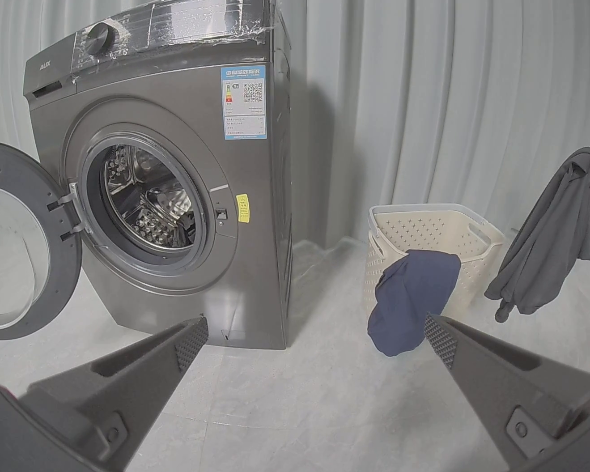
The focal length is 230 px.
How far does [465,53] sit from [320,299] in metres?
1.150

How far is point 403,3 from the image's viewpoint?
1.639ft

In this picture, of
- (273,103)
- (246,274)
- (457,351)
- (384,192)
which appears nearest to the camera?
(457,351)

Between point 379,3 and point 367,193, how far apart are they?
2.541 feet

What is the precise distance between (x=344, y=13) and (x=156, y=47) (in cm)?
66.3

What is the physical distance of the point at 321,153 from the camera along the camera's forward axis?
861 mm

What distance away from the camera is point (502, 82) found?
63.2cm

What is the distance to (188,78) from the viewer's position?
11.12 inches

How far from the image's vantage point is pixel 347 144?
85.4cm

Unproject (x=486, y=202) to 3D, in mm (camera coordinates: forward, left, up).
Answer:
(928, -956, 138)

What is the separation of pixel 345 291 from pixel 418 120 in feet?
2.435

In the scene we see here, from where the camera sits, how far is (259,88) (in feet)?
0.955

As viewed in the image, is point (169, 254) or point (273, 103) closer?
point (273, 103)

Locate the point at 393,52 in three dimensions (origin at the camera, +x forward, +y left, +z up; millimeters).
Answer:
(620, -346, 644)

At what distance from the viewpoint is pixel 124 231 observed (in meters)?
0.532

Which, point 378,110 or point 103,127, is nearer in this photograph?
point 103,127

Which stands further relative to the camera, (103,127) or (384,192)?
(384,192)

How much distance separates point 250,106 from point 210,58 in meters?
0.095

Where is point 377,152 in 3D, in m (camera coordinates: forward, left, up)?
(0.852, -0.331, 0.331)

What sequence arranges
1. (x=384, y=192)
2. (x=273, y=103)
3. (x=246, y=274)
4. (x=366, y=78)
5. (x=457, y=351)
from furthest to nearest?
(x=384, y=192) → (x=366, y=78) → (x=246, y=274) → (x=273, y=103) → (x=457, y=351)

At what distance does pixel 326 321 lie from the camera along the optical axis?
0.761m

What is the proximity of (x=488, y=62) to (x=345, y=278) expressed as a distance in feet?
3.673

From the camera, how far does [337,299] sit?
840 millimetres
